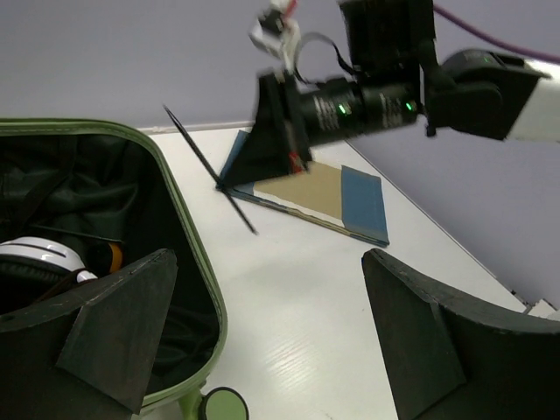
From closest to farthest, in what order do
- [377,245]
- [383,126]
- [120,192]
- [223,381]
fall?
1. [383,126]
2. [223,381]
3. [120,192]
4. [377,245]

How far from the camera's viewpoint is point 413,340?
95mm

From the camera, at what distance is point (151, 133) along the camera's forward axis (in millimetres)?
722

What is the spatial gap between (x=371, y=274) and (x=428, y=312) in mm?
54

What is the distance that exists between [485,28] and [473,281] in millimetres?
526

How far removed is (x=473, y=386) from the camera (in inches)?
2.58

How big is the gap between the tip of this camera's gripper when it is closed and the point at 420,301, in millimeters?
74

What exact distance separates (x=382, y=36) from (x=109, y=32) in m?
0.50

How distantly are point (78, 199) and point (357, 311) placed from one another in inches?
18.21

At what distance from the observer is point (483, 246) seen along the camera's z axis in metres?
0.81

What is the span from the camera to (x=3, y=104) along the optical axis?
56.3 cm

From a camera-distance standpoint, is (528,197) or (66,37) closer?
(66,37)

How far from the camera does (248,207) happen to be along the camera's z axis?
65.2 centimetres

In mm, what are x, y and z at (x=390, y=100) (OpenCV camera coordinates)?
(95, -100, 298)

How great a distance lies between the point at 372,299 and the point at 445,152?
0.80 m

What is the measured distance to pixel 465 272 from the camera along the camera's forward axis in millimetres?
735

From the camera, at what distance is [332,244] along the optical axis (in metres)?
0.65

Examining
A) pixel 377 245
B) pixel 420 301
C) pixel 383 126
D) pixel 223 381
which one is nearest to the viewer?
pixel 420 301

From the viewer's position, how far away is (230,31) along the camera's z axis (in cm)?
68.8

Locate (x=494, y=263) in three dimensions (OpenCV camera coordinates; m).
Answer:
(0.501, 0.115, 0.801)

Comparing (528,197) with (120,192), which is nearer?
(120,192)

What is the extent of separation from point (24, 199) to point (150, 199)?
0.531 feet

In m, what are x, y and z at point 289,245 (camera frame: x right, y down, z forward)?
(0.012, 0.055, 0.616)

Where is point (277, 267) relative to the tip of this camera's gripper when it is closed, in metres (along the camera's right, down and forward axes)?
(-0.002, 0.071, 0.423)

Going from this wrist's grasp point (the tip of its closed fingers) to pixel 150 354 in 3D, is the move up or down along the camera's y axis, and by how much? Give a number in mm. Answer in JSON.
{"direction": "down", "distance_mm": 34}

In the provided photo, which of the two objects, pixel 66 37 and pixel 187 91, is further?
pixel 187 91

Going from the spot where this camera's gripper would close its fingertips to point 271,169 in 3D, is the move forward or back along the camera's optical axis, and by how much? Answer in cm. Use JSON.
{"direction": "forward", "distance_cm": 18.6}
